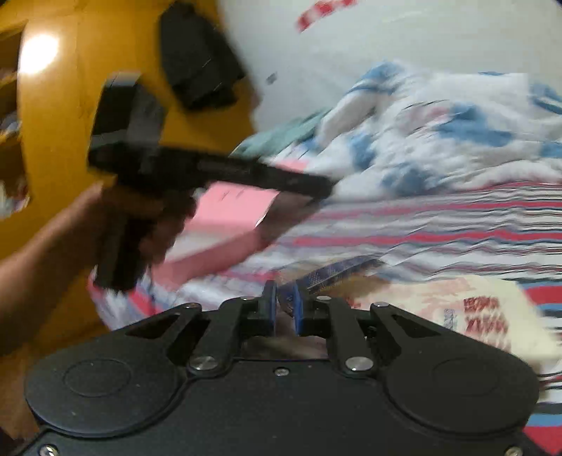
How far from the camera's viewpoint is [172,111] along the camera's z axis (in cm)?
137.8

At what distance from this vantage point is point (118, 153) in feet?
0.498

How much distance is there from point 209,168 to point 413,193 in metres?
0.598

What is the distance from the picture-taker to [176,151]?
15.9cm

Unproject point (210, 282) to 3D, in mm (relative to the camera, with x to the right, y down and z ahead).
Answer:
(-118, 91, 415)

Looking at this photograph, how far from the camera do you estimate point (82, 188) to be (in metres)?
1.054

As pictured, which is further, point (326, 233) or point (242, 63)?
point (242, 63)

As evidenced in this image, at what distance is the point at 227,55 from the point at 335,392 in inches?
75.93

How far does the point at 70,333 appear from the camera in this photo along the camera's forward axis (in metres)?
1.005

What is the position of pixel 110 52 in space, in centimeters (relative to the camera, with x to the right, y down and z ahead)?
(-103.4, -105.6, 103.9)

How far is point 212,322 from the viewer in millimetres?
78

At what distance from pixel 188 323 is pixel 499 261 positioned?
0.336 m

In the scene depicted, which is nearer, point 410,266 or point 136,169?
point 136,169

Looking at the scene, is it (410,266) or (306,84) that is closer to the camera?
(410,266)

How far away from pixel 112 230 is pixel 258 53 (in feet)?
6.201

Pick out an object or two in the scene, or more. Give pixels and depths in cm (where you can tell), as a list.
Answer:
- striped sheet [456, 224]: 37.5 cm
- shopping bag [438, 309]

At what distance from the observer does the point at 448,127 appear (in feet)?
1.907

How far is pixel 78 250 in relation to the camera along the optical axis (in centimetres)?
18.2
